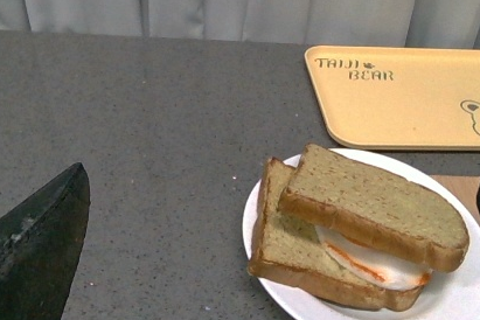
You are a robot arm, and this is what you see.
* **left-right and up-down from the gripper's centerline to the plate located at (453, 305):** right by 152mm; down by 241mm
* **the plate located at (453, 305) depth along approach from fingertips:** 142mm
